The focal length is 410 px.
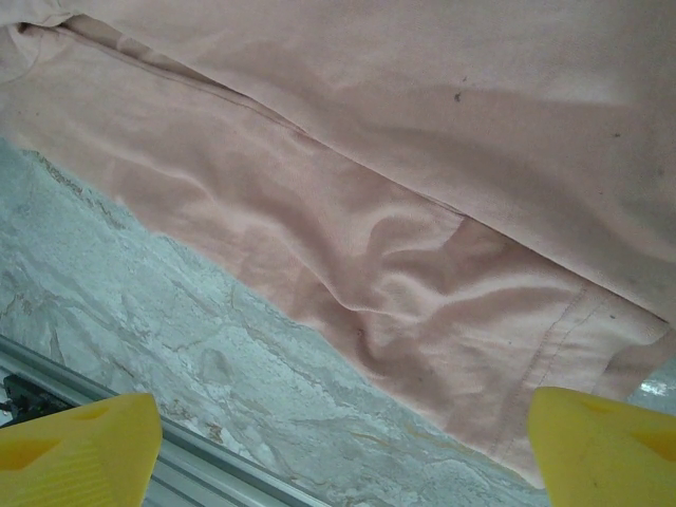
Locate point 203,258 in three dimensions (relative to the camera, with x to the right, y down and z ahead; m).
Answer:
(-0.092, 0.003, 0.279)

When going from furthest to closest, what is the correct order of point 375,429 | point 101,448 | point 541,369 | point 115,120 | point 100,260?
1. point 100,260
2. point 115,120
3. point 375,429
4. point 541,369
5. point 101,448

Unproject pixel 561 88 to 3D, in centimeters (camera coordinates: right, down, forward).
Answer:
(8.5, -6.3, 15.6)

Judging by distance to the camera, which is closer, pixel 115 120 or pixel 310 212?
pixel 310 212

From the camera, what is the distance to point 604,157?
0.15 meters

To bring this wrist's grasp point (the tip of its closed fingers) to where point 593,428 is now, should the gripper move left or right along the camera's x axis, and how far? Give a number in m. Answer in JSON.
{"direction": "right", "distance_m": 0.044}

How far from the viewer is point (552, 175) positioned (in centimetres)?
16.4

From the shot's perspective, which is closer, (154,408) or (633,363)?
(154,408)

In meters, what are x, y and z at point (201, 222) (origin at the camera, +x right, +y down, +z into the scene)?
(-0.086, -0.020, 0.258)

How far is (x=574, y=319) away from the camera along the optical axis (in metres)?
0.17

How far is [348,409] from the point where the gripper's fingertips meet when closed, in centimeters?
16.8

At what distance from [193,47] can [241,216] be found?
0.314 ft

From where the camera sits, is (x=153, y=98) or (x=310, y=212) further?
(x=153, y=98)

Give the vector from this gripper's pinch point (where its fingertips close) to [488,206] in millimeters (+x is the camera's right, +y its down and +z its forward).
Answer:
(62, -55, 80)

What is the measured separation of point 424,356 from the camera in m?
0.21

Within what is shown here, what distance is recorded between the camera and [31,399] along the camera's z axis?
0.47 metres

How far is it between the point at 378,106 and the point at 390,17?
0.04m

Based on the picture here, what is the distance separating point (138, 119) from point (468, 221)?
0.22 m

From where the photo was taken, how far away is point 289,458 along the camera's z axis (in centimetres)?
28.9

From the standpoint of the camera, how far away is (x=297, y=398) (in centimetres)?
26.9

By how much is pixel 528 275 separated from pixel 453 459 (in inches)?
4.62

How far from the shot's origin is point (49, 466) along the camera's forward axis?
6.2cm

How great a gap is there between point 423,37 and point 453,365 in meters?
0.15

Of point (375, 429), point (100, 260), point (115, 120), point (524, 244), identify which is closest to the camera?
point (524, 244)

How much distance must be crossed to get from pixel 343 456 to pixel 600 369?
161 mm

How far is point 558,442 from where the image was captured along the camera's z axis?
0.08 m

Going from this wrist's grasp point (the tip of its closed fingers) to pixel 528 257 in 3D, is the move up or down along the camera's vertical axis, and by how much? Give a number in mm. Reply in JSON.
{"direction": "up", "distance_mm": 34}
